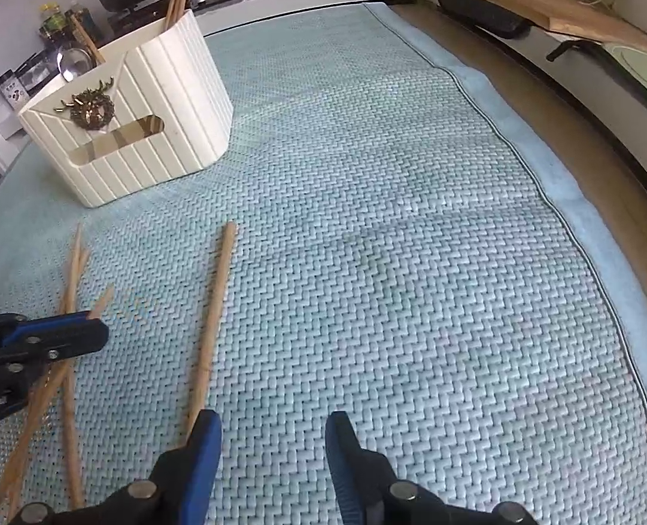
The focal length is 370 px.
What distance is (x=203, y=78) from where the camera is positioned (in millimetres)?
272

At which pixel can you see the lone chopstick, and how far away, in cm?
[213, 320], 19.9 cm

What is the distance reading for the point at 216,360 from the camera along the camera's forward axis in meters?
0.185

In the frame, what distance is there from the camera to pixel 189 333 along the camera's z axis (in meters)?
0.198

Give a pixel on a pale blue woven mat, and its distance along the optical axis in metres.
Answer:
[397,266], 0.203 metres

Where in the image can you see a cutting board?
(534,5)

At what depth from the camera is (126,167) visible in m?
0.282

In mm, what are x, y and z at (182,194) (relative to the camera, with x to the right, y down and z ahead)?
(-112, -58, 280)

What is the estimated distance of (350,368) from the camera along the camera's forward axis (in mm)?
171

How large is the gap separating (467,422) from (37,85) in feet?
3.768

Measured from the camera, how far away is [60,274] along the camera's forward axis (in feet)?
0.852

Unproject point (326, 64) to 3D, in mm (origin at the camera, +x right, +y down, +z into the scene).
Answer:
(12, -247, 411)

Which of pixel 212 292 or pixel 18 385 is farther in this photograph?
pixel 212 292

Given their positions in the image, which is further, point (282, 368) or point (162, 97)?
point (162, 97)

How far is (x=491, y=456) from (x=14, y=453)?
11.17 inches

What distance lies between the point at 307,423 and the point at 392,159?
197 mm

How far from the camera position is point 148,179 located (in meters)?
0.298

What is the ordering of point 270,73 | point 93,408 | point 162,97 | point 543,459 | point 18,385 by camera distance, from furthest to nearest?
1. point 270,73
2. point 162,97
3. point 93,408
4. point 543,459
5. point 18,385

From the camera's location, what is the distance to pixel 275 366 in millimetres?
178

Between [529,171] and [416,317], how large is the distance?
0.157 metres
